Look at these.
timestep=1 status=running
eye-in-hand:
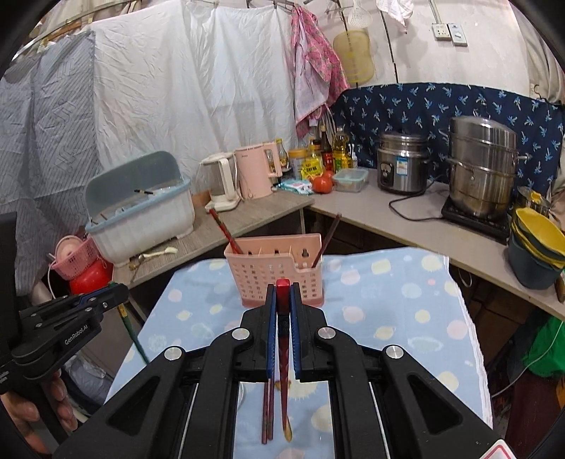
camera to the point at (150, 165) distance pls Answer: 26.7 inches
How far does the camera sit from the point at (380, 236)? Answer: 31.2 inches
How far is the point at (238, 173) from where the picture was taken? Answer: 36.1 inches
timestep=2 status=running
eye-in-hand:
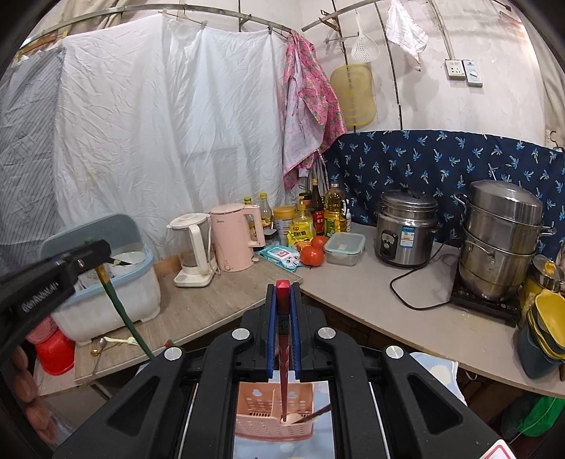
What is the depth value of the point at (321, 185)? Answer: 43.9 inches
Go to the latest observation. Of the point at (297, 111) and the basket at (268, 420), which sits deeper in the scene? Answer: the point at (297, 111)
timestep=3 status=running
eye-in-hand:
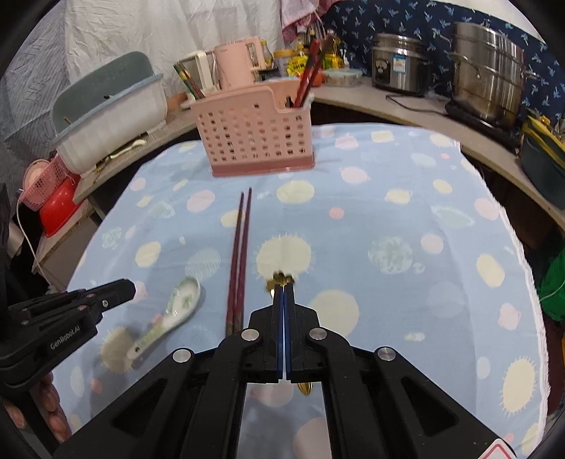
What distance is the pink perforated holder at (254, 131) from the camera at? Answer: 12.0 inches
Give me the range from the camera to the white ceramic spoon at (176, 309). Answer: 8.1 inches
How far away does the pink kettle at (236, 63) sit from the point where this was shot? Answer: 24.6 inches
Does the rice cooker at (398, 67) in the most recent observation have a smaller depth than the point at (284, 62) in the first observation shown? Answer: yes
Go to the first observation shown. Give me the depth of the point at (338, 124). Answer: 50.4 inches
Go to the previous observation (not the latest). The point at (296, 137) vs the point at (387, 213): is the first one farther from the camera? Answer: yes
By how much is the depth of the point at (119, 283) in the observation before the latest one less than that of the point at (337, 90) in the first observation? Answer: 26.4 inches
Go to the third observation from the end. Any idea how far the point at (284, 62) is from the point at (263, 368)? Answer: 53.6 inches
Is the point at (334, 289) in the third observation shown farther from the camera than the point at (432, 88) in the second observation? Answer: no
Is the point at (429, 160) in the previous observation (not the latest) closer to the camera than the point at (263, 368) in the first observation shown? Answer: no
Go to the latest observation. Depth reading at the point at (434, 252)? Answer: 8.1 inches
